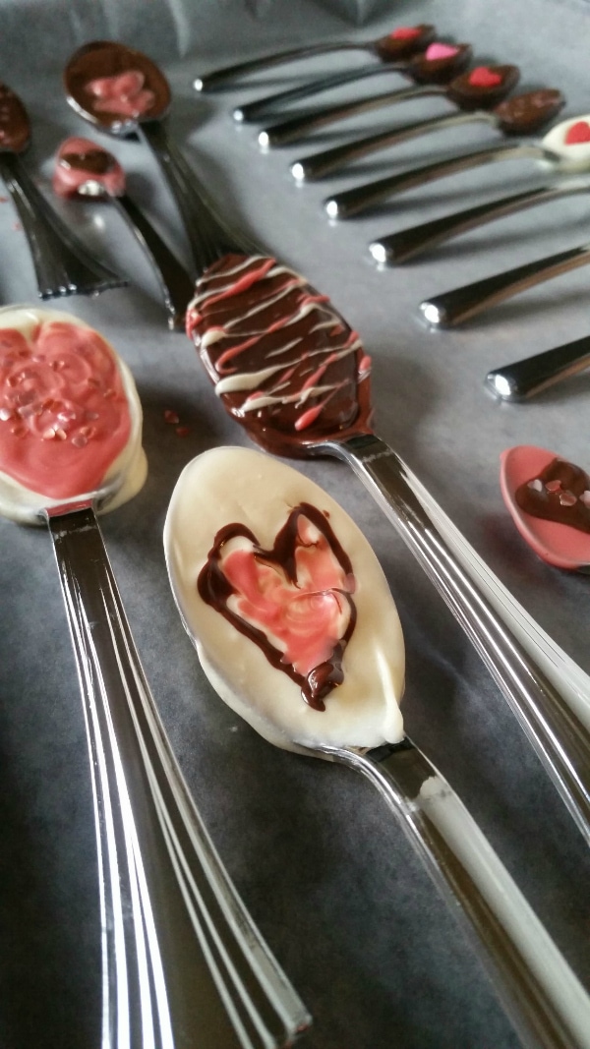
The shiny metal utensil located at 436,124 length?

105 mm or so.

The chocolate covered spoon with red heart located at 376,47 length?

100 mm or so.

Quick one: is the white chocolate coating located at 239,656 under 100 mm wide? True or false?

true

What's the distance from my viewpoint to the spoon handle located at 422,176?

Close to 332 mm.

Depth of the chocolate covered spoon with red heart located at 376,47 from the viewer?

About 394 mm from the camera.

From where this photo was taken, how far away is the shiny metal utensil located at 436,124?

Maybe 355 mm.

